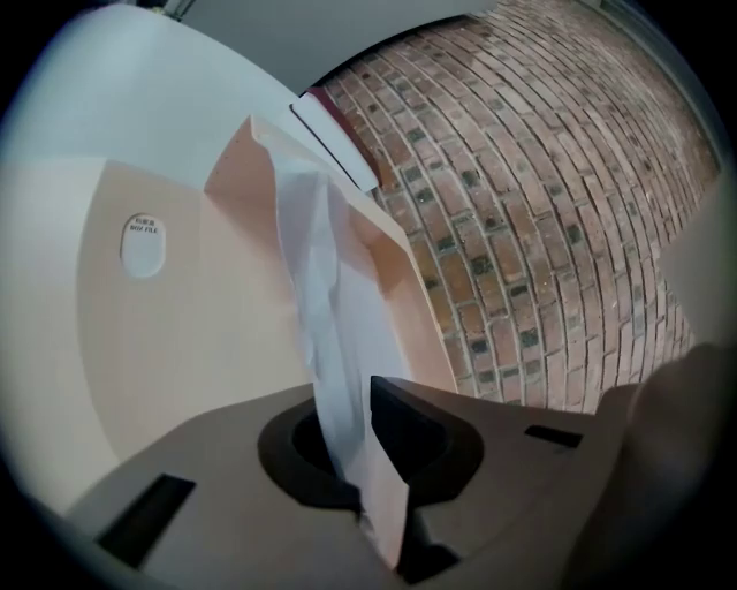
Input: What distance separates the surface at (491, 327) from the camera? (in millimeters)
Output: around 367 millimetres
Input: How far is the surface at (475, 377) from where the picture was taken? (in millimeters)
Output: around 392 millimetres
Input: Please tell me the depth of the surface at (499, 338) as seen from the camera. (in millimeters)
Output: around 359 millimetres
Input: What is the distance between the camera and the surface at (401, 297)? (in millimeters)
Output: around 237 millimetres
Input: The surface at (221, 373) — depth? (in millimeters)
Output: around 91 millimetres
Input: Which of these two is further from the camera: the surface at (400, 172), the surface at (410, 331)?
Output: the surface at (400, 172)
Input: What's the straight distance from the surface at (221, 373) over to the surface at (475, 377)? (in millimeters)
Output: around 515 millimetres
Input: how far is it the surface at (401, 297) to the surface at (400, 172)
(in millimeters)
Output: around 379 millimetres
